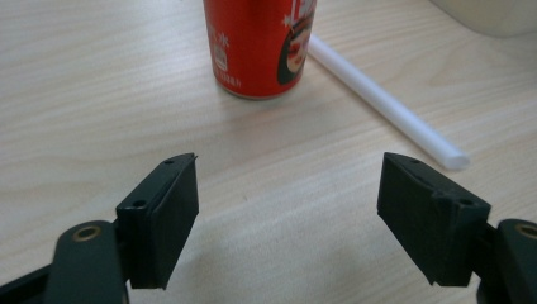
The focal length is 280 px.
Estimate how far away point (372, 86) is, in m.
0.167
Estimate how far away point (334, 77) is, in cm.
17.9
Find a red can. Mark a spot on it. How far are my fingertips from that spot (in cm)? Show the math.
Where the fingertips would meet: pixel (293, 167), depth: about 11.2 cm
Red can: pixel (257, 28), depth: about 12.6 cm
Forward = object depth - fingertip depth = 12.6 - 11.2 = 1.4 cm
Right of the fingertips: about -1.5 cm
Down from the fingertips: about -6.3 cm
Straight-line distance = sqrt(forward^2 + right^2 + down^2) = sqrt(1.4^2 + (-1.5)^2 + (-6.3)^2) = 6.6 cm
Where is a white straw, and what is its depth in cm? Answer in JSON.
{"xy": [445, 152], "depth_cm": 14.5}
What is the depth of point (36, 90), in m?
0.159
